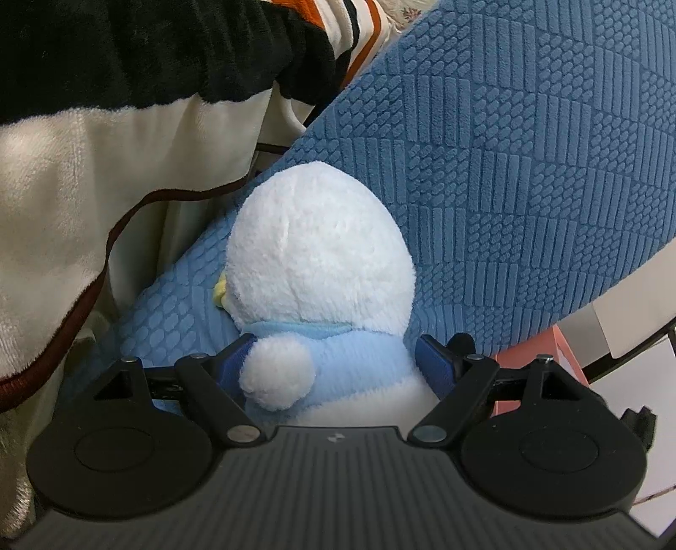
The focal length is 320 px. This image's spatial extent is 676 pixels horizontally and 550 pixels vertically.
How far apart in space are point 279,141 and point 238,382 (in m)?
0.273

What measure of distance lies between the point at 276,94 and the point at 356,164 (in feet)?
0.353

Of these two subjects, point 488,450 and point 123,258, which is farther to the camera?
point 123,258

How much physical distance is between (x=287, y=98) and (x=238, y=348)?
24.7 centimetres

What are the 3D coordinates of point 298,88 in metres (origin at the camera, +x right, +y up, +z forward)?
(-0.042, 0.181, 0.269)

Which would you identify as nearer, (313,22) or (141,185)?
(141,185)

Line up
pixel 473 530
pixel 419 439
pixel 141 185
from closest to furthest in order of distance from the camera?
pixel 473 530, pixel 419 439, pixel 141 185

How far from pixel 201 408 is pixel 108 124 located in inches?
4.88

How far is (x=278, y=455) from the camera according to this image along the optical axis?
5.6cm

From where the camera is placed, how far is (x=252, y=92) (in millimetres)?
182

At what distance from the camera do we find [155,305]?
198 mm

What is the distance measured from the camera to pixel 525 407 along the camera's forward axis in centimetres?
6.5

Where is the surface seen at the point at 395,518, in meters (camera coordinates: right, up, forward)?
(0.009, -0.040, 0.040)

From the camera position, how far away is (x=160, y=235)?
237 mm

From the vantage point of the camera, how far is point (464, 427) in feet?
0.217

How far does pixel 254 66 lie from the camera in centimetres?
17.1

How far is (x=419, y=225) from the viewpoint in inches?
10.19
